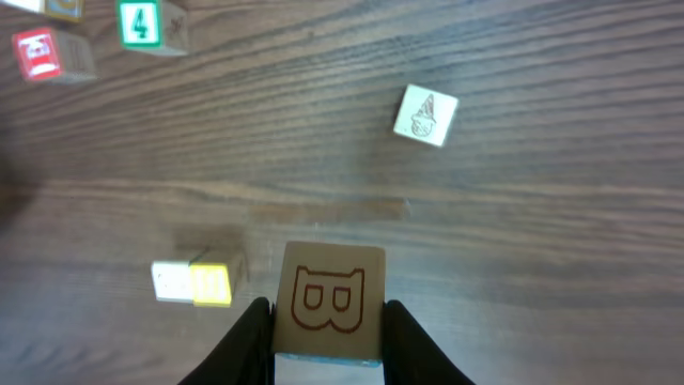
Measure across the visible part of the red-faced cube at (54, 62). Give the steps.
Actual span ≈ 3.4 cm
Edges: (54, 29), (54, 81)
Span in the image = 81 − 29 = 52 px
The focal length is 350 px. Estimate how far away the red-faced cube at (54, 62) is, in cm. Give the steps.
Depth = focal length × actual span ÷ span in the image = 350 × 3.4 ÷ 52 = 22.9 cm
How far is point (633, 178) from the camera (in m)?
0.22
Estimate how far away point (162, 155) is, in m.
0.27
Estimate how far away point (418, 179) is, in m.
0.24
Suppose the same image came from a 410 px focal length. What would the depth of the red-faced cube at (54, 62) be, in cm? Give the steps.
Depth = focal length × actual span ÷ span in the image = 410 × 3.4 ÷ 52 = 26.8 cm
